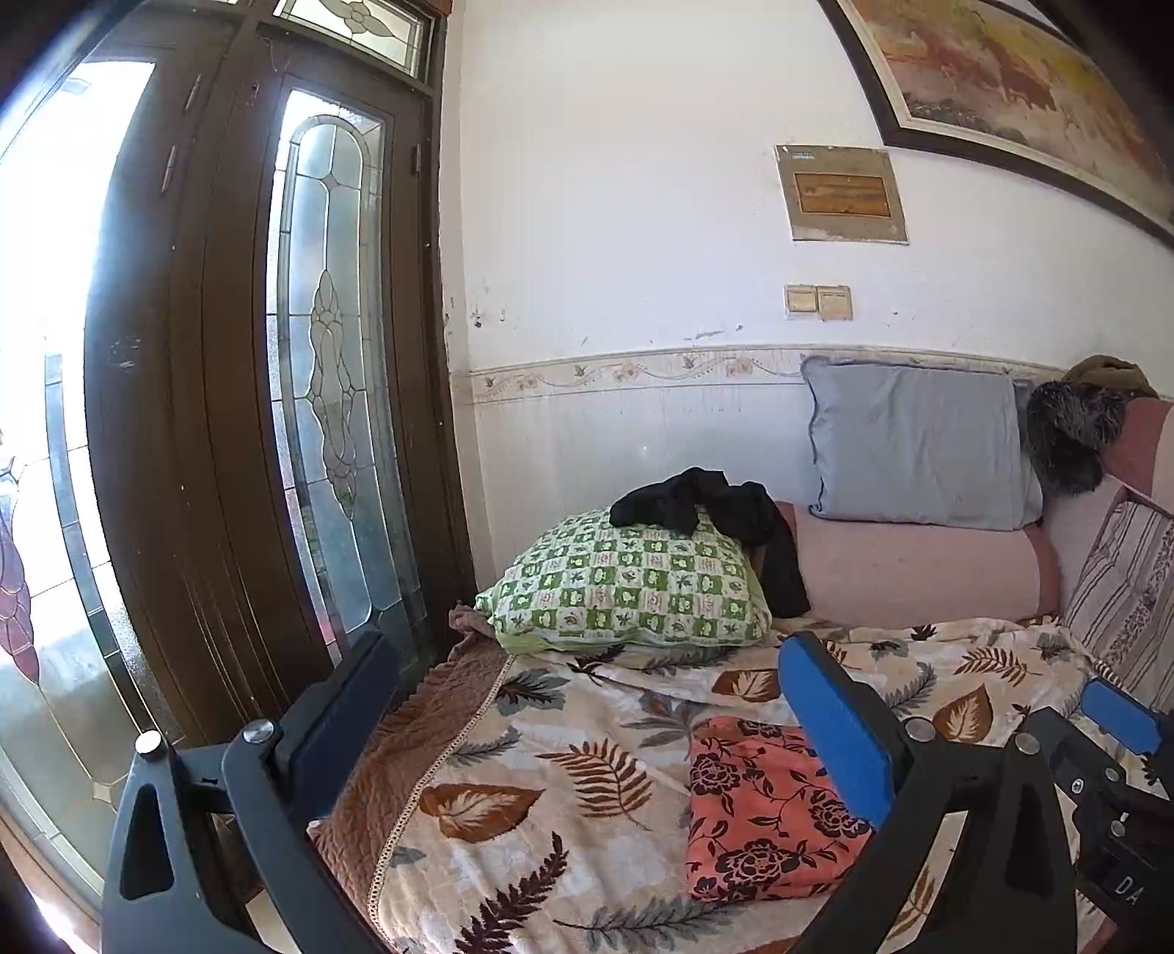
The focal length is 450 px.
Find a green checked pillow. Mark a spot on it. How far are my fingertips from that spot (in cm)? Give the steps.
Where the fingertips would meet: pixel (584, 621), depth ≈ 13.1 cm
Green checked pillow: pixel (593, 581), depth ≈ 78.6 cm
Forward = object depth - fingertip depth = 78.6 - 13.1 = 65.5 cm
Right of the fingertips ≈ 1.4 cm
Down from the fingertips ≈ 10.1 cm
Total distance = sqrt(forward^2 + right^2 + down^2) = sqrt(65.5^2 + 1.4^2 + 10.1^2) = 66.3 cm
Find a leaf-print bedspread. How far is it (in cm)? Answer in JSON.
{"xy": [544, 836], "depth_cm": 42.2}
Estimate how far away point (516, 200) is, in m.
1.118
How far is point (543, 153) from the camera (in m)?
1.045
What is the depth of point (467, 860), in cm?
37.6
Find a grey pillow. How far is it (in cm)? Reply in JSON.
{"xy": [910, 445], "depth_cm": 80.3}
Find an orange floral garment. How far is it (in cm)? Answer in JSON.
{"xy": [772, 829], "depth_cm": 35.6}
